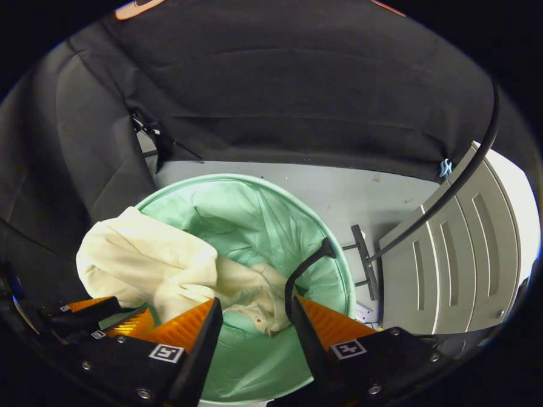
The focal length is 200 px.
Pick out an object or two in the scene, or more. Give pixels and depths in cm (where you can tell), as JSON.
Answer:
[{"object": "grey panelled cabinet", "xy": [456, 256]}, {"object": "grey floor", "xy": [346, 195], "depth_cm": 88.1}, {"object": "garment", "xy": [140, 262]}, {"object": "hamper", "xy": [237, 177], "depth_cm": 28.8}, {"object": "black cable", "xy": [462, 177]}]

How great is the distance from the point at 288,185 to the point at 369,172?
0.470 metres

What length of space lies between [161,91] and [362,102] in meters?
0.857

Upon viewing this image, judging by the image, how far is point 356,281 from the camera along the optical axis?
67.3 cm

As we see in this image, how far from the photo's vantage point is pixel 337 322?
92mm

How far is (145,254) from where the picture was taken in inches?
9.46

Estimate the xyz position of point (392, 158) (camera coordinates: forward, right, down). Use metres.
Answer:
(0.899, 0.676, -0.285)

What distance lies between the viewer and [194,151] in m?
0.955

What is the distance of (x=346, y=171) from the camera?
957 millimetres

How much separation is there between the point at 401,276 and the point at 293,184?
0.655m

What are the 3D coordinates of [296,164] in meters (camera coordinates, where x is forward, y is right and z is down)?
(0.980, 0.129, -0.229)

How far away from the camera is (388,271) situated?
58.8cm

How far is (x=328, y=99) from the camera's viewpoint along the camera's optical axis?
0.659 metres

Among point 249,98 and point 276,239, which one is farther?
point 249,98

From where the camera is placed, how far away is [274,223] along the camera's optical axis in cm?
31.8

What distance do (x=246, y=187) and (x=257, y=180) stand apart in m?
0.026

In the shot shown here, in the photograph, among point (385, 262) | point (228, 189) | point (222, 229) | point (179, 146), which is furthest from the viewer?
point (179, 146)

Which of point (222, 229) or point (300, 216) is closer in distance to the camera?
point (300, 216)
